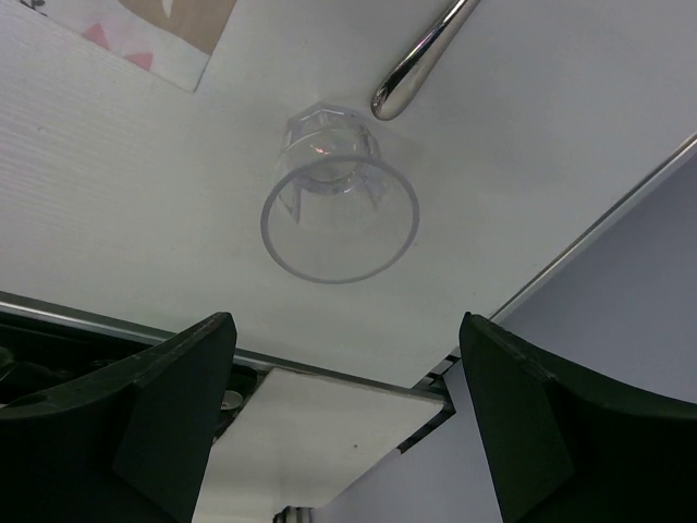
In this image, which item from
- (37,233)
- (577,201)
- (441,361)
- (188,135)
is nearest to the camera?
(188,135)

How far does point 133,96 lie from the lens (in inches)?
7.62

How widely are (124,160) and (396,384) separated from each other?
28.5 centimetres

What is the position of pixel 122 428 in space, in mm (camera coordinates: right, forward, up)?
(-40, 76, -30)

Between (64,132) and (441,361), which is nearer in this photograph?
(64,132)

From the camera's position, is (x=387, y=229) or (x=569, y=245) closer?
(x=387, y=229)

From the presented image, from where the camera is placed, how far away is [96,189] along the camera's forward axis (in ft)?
0.73

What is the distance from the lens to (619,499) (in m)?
0.06

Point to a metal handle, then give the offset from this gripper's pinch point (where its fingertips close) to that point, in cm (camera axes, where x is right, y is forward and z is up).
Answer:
(420, 67), offset (3.6, 5.2, 11.1)

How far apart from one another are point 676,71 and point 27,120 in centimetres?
32.1

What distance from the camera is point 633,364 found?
298 millimetres

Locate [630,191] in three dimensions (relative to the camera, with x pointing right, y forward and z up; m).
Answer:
(0.183, 0.272, 0.044)

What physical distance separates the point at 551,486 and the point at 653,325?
277 millimetres

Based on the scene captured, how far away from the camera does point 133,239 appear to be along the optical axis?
0.24 metres

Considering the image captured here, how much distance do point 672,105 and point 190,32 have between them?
252 mm

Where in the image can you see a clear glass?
(340, 213)

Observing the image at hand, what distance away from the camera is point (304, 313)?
1.005 ft

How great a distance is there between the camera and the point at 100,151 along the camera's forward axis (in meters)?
0.21

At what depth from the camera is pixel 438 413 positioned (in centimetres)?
43.1
